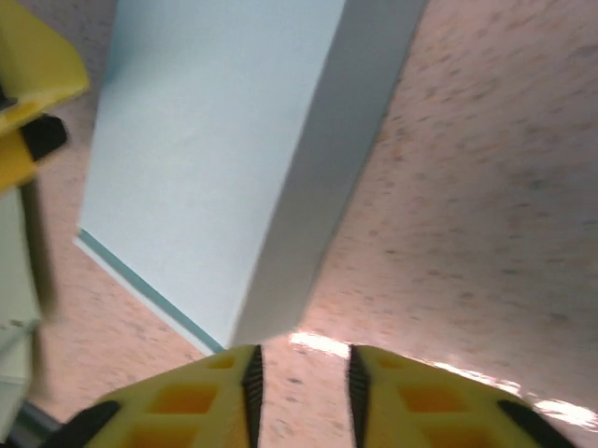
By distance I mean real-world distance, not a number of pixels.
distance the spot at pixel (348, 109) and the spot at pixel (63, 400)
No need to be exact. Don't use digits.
thirty-one centimetres
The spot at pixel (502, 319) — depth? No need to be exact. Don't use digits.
twelve centimetres
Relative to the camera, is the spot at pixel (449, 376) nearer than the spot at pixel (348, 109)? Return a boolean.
true
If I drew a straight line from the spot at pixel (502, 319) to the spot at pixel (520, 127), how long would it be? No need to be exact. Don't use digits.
six centimetres
